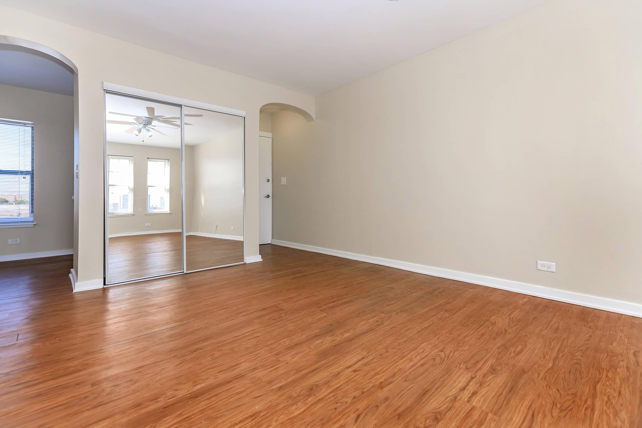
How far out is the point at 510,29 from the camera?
9.94 feet

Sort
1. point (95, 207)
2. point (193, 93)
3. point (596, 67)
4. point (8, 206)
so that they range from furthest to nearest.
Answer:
point (8, 206) > point (193, 93) > point (95, 207) > point (596, 67)

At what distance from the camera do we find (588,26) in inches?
102

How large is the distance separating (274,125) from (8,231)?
15.6ft

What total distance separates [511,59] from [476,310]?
8.38 ft

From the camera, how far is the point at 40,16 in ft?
9.47

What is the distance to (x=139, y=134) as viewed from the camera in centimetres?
352

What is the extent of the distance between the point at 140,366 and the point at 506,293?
10.6 feet

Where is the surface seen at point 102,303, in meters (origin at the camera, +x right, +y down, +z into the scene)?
(-2.02, 0.83, 2.72)

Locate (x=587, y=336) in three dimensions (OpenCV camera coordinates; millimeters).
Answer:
(1887, 865, 2084)

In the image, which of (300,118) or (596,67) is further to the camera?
(300,118)

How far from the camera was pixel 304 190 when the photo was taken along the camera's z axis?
5555 millimetres

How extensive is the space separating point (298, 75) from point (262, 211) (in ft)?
9.18

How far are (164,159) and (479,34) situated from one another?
3.97 metres

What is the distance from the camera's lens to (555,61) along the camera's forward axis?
9.11 feet

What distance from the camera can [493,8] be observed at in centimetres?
286

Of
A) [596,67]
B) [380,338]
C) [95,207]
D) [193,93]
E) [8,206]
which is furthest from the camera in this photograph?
[8,206]

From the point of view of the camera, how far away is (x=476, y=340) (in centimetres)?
201

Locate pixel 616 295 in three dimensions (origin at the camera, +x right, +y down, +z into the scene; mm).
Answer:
(2531, 696, 2523)

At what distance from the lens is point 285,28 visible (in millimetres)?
3160

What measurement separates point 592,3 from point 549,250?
2.22 metres

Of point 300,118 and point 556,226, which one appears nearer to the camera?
point 556,226
